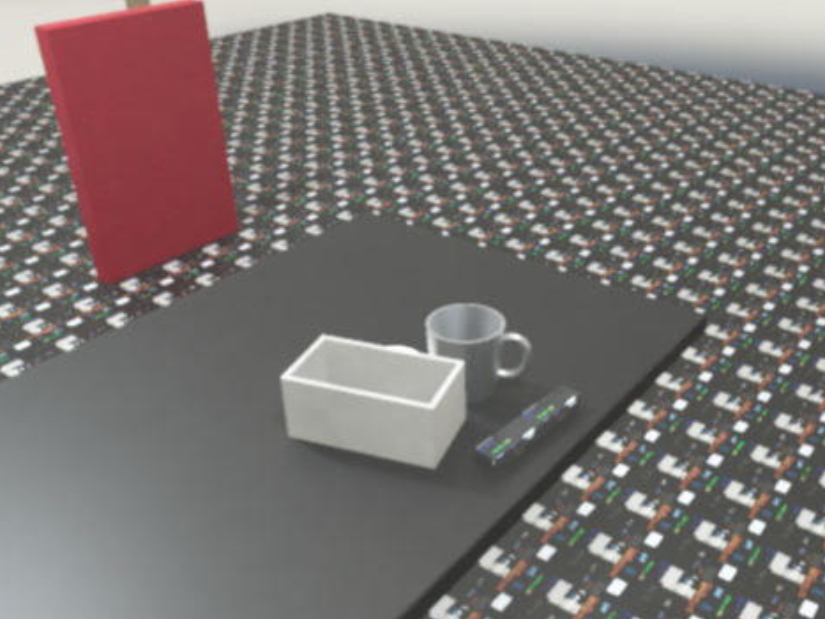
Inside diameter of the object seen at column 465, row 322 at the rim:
0.080m
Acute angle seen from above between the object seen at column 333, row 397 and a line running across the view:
23°
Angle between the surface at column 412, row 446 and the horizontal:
90°
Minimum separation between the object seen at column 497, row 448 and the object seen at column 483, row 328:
0.039m
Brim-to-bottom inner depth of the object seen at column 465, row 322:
0.080m
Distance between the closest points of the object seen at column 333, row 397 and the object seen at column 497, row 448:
0.035m
